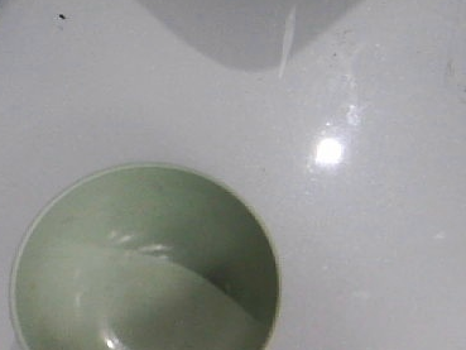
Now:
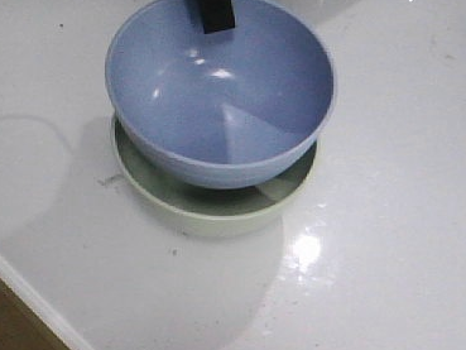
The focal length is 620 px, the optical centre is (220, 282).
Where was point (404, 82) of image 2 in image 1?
[408, 135]
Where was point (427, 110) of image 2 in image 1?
[435, 177]
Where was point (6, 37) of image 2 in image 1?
out of view
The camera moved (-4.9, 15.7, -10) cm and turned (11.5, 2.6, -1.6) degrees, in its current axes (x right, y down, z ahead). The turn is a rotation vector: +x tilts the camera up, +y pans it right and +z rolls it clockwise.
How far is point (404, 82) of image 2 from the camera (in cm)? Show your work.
In image 1: (408, 135)
Lens distortion: small
Corrected for the turn = (408, 135) rotated by (-11.5, -2.6, 1.6) degrees = (375, 268)
Parallax in y = 268 − 82 = 186 px
Pixels from centre = 268 − 282 = -14 px
Depth = (focal length × move down − pixels from centre × move ahead) / parallax = (620 × 15.7 − (-14) × (-10)) / 186 = (9734 − 140) / 186 = 9594 / 186 = 51.6 cm
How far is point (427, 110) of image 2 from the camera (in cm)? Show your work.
In image 1: (435, 177)
Lens distortion: small
Corrected for the turn = (435, 177) rotated by (-11.5, -2.6, 1.6) degrees = (402, 309)
Parallax in y = 309 − 110 = 199 px
Pixels from centre = 309 − 282 = 27 px
Depth = (focal length × move down − pixels from centre × move ahead) / parallax = (620 × 15.7 − 27 × (-10)) / 199 = (9734 − (-270)) / 199 = 10004 / 199 = 50.3 cm
